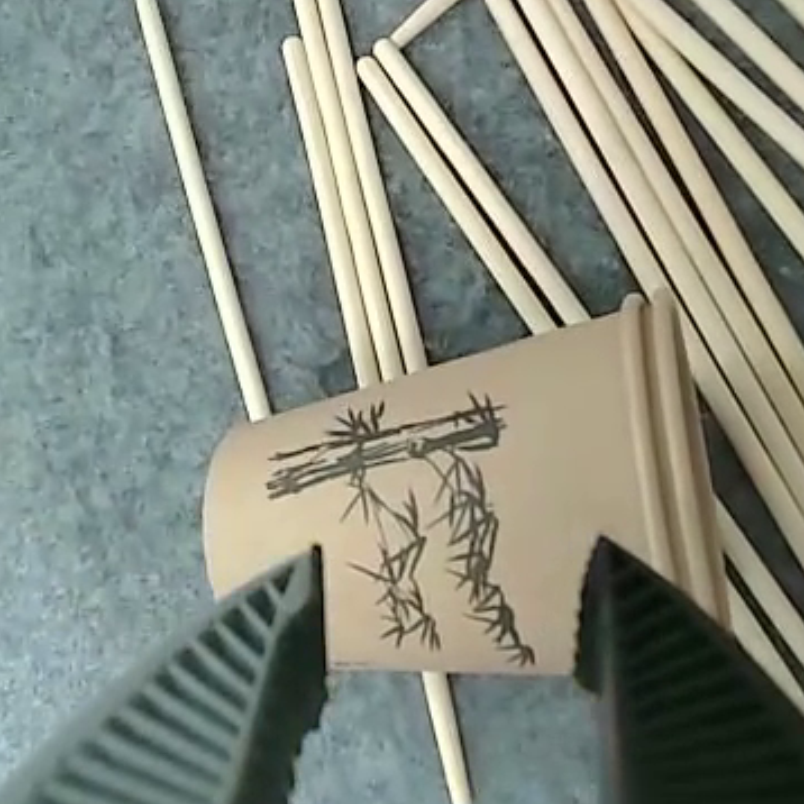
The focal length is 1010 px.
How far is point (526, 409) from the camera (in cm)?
17.3
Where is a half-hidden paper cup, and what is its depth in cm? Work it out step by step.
Location: (459, 488)
Edges: (419, 374), (516, 673)
Size in the image = sqrt((516 - 419)^2 + (673 - 374)^2) = 314 px
Actual size: about 5.8 cm
Depth = focal length * actual size / size in the image = 1010 * 5.8 / 314 = 18.7 cm
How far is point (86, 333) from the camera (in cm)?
26.8
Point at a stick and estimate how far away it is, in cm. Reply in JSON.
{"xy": [158, 50], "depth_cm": 26.7}
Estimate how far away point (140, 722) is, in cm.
9.8
